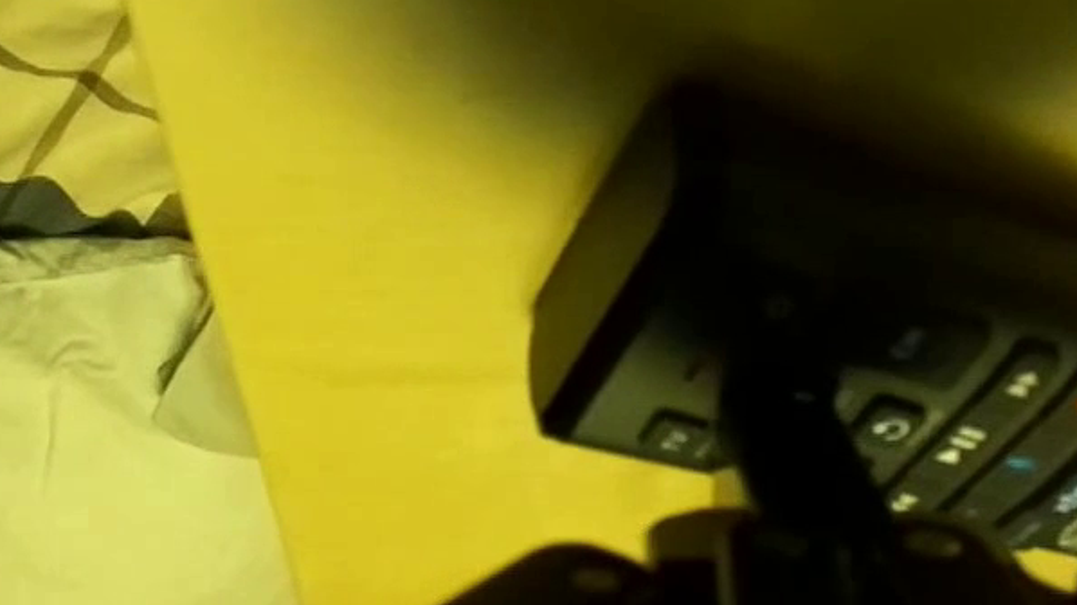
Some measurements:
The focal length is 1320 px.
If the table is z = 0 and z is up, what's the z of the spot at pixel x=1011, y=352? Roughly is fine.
about 24 millimeters
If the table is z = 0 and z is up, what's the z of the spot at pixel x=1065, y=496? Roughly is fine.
about 27 millimeters
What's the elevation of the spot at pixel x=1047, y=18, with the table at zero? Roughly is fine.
about 0 millimeters
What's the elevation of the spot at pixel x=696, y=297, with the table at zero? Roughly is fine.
about 23 millimeters
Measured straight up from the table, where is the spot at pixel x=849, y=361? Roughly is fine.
about 24 millimeters
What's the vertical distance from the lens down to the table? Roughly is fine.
about 135 millimeters
